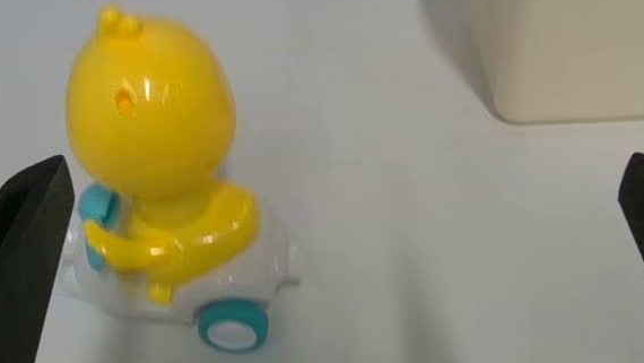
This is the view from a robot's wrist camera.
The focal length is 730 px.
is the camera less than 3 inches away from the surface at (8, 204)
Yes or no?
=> no
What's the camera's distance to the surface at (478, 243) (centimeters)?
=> 29.7 centimeters
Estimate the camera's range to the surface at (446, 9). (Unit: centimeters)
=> 42.8 centimeters
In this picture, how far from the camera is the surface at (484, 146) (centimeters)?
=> 34.0 centimeters
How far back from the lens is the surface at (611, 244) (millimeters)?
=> 294 millimeters
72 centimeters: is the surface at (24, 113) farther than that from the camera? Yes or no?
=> no
